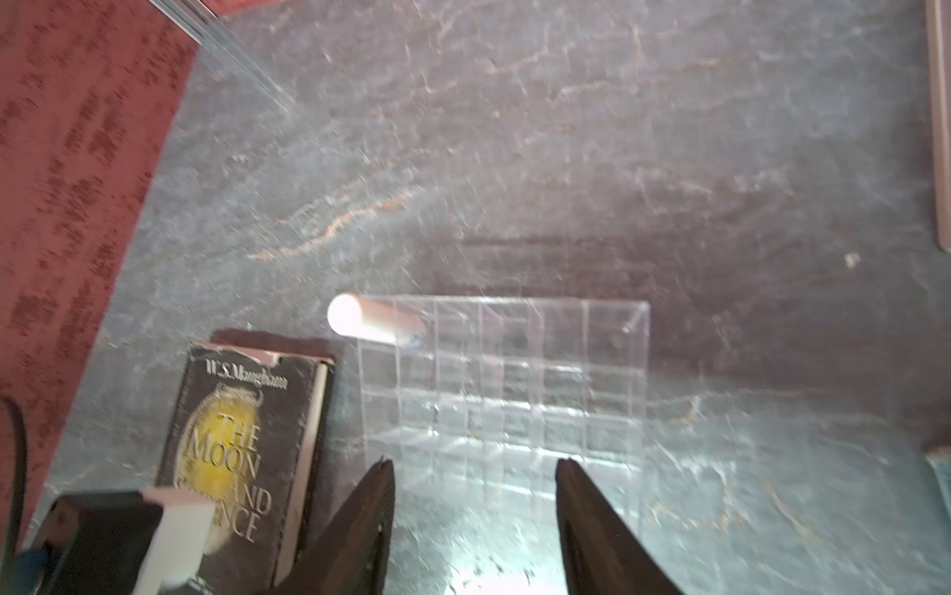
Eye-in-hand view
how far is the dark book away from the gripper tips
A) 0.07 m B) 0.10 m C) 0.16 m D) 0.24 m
D)
